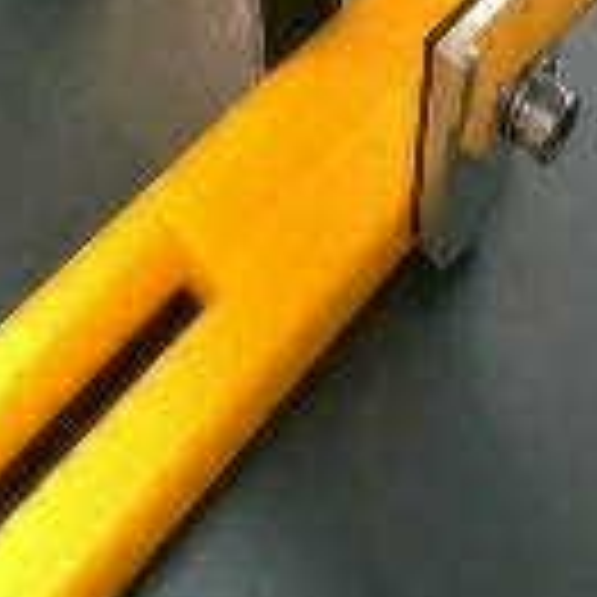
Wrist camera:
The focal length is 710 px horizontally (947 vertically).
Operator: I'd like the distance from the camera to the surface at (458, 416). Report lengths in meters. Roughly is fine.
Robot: roughly 0.13 meters
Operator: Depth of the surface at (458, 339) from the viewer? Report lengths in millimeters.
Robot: roughly 139 millimeters
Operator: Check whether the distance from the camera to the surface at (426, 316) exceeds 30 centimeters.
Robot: nope
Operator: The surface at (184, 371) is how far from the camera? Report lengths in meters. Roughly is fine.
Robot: roughly 0.12 meters
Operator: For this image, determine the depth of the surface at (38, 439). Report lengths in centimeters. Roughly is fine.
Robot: roughly 13 centimeters
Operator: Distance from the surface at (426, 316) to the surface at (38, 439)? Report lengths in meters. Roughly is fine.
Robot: roughly 0.08 meters
